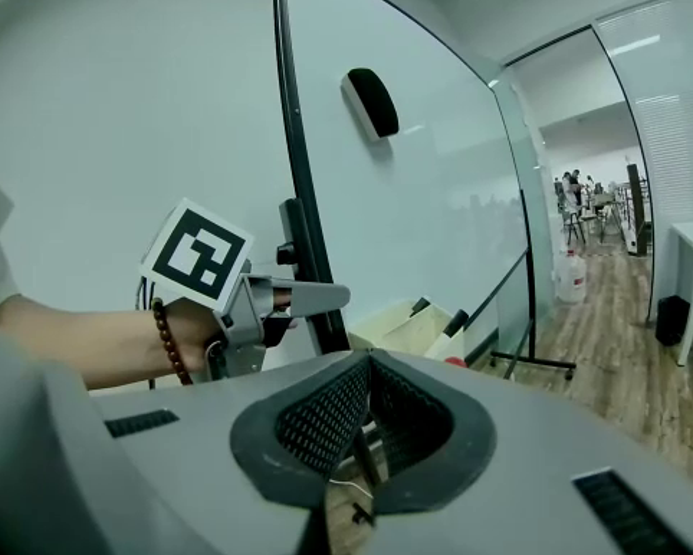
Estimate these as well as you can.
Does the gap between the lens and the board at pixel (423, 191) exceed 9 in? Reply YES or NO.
YES.
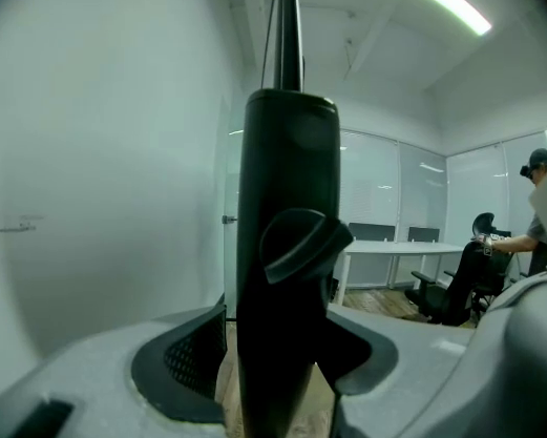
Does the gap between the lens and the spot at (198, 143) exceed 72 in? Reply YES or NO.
NO.
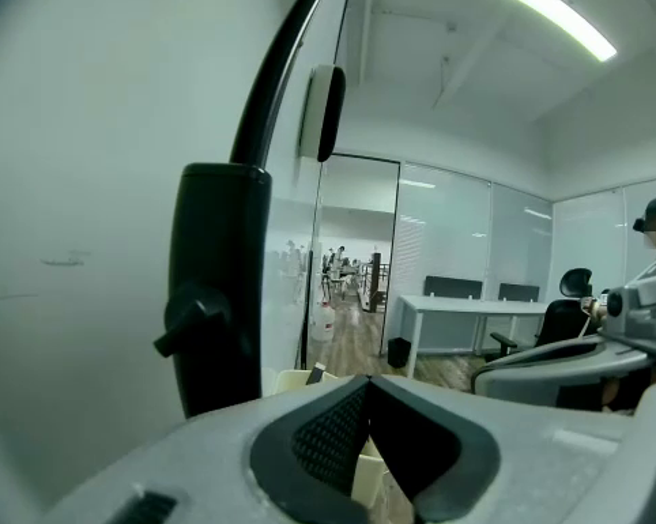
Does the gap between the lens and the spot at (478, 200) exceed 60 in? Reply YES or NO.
YES.
